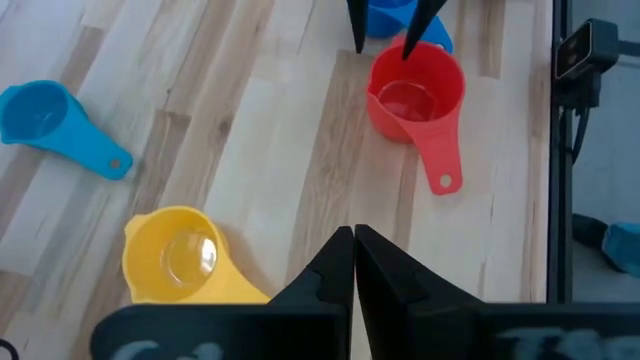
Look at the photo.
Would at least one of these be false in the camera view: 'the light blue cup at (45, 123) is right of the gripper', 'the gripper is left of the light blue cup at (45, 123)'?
yes
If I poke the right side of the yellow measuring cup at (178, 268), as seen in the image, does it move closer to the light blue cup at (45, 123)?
yes
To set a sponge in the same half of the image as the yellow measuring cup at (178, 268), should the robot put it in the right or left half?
left
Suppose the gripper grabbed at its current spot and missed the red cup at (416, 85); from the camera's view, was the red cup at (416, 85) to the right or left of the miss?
right
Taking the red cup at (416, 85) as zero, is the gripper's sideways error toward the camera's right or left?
left
